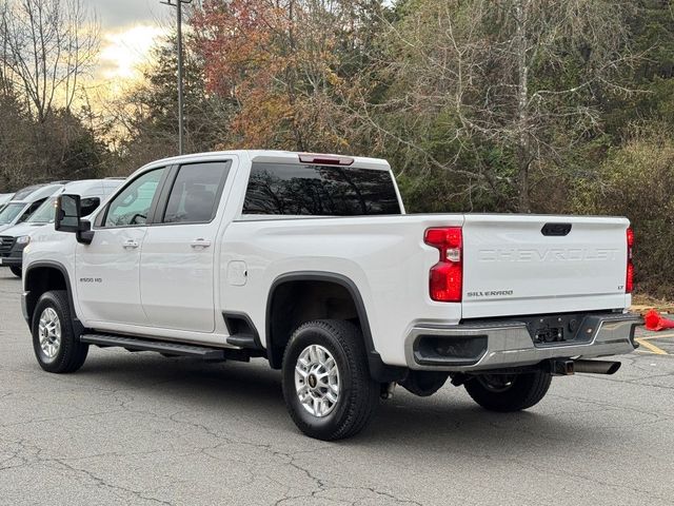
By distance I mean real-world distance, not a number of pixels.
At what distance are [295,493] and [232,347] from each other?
216 cm

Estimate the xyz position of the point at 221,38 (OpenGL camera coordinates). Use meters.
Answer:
(-3.56, 6.62, -26.28)

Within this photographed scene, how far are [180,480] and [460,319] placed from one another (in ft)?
6.35

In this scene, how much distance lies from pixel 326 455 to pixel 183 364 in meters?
4.11

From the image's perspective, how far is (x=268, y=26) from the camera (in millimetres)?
23562

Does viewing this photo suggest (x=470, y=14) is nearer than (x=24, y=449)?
No

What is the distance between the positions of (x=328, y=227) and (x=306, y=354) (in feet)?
3.03

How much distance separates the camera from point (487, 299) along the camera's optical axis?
534cm

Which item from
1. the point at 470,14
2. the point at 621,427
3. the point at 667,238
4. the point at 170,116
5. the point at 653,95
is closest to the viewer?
the point at 621,427

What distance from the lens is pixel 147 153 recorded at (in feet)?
128

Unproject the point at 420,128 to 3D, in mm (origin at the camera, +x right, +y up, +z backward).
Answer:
(1906, 2840, -19375)

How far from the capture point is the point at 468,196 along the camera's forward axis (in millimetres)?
20156

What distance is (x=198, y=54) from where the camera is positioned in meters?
33.1

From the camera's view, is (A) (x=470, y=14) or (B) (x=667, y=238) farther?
(A) (x=470, y=14)

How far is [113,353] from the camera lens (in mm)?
10000

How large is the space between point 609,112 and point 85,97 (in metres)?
29.1

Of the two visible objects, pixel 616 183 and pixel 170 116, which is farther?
pixel 170 116

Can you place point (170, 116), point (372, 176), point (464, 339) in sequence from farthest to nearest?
point (170, 116)
point (372, 176)
point (464, 339)

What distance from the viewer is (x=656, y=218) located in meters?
15.0

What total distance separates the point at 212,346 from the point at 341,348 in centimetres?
166

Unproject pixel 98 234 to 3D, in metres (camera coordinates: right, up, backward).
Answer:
(-2.24, 0.17, -7.99)

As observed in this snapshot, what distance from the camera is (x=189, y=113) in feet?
129

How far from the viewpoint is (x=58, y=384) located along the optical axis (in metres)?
7.99
